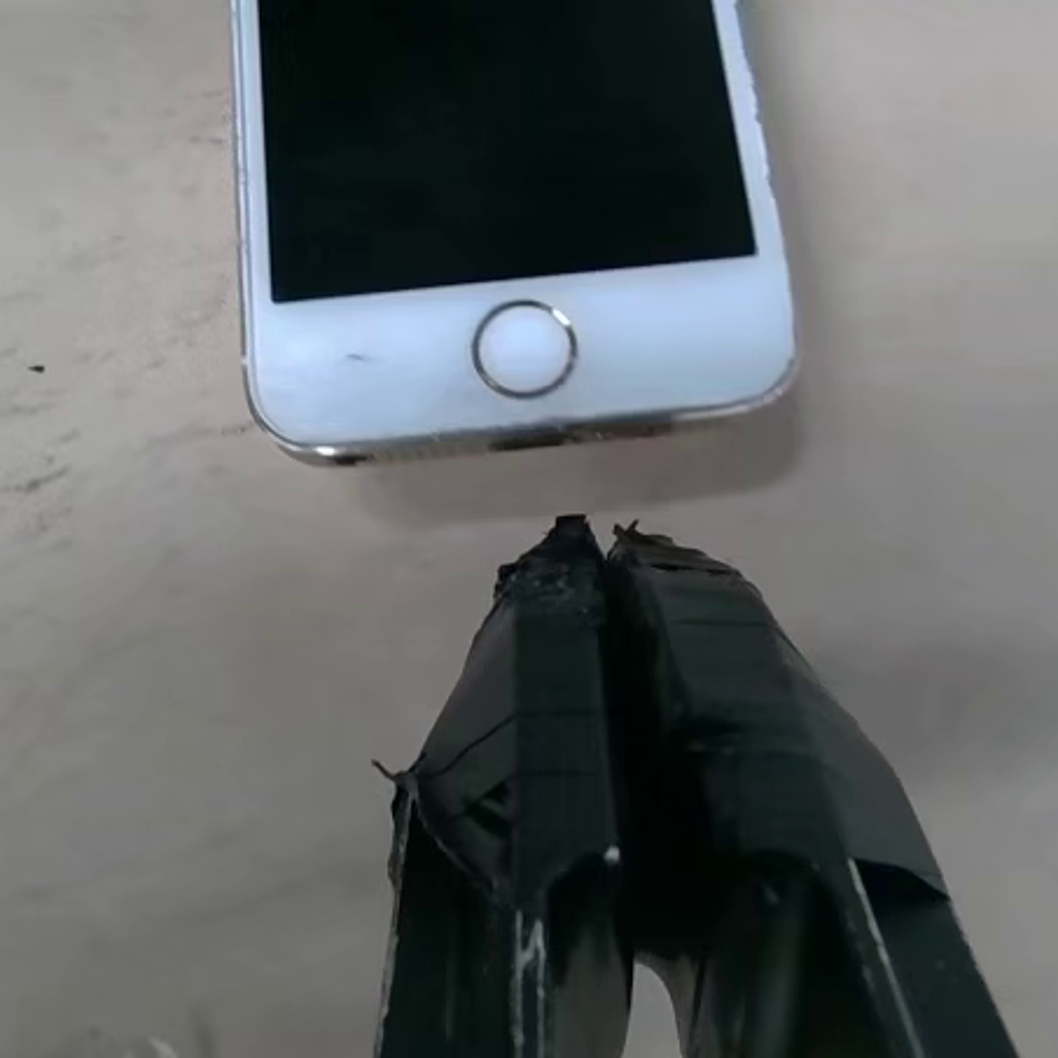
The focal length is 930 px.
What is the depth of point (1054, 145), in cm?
11.3
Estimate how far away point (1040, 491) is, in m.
0.109
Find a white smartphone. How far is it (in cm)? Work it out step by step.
Location: (512, 223)
Endpoints: (241, 201), (769, 182)
Apparent span = √((769 - 241)² + (201 - 182)²) = 528 px
Physical span ≈ 5.7 cm
Distance = focal length × physical span / apparent span = 930 × 5.7 / 528 = 10.0 cm
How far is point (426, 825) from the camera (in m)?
0.063
